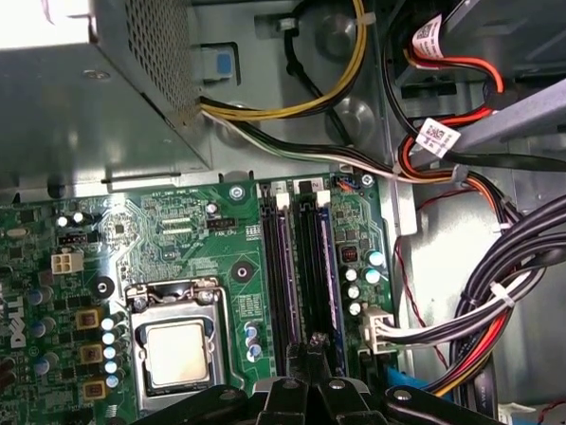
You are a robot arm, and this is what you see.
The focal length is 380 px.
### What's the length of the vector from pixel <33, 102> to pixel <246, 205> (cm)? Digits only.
12.7

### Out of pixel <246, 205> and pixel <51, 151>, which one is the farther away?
pixel <246, 205>

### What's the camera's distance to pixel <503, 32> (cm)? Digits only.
16.3

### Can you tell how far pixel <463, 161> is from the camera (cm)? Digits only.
15.2

